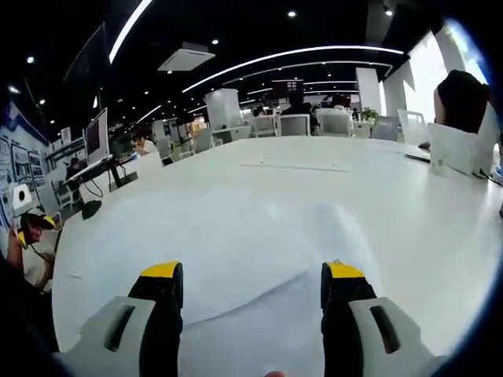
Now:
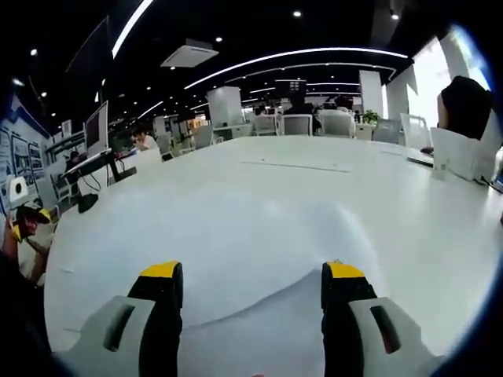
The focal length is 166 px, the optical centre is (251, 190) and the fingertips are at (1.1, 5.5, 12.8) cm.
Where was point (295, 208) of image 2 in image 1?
[295, 207]
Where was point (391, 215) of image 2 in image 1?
[387, 212]
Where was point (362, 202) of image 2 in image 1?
[360, 200]
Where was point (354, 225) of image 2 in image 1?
[352, 222]
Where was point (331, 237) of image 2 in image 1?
[329, 235]
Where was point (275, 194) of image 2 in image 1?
[274, 196]
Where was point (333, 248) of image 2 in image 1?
[331, 245]
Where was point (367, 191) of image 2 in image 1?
[364, 189]
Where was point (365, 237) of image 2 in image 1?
[361, 234]
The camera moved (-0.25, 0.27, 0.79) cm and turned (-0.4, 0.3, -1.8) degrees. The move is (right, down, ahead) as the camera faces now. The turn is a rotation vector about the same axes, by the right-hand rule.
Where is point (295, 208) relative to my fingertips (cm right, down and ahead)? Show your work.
Same point in image 1: (295, 207)
Lens distortion: small
With the camera's turn undone = (295, 207) rotated by (0.4, -0.3, 1.8) degrees = (294, 207)
Disparity in x = 294 - 295 = -1 px, too small to triangulate
Estimated depth ≈ 22.0 cm
Right of the camera = (x - centre x) · depth / focal length = (295 - 251) · 22.0 / 166 = 5.8 cm
Down from the camera = (y - centre y) · depth / focal length = (208 - 190) · 22.0 / 166 = 2.4 cm
Offset = (right, down, depth) - fingertips = (5.8, 2.4, 22.0) - (1.1, 5.5, 12.8) = (4.7, -3.1, 9.2) cm
Between the fingers? no
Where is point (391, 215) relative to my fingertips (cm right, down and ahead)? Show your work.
Same point in image 1: (387, 212)
Lens distortion: too large to triangulate
Estimated depth ≈ 16.3 cm
Right of the camera ≈ 18.9 cm
Down from the camera ≈ 3.4 cm
Offset = (right, down, depth) - fingertips = (18.9, 3.4, 16.3) - (1.1, 5.5, 12.8) = (17.8, -2.1, 3.5) cm
Between the fingers? no
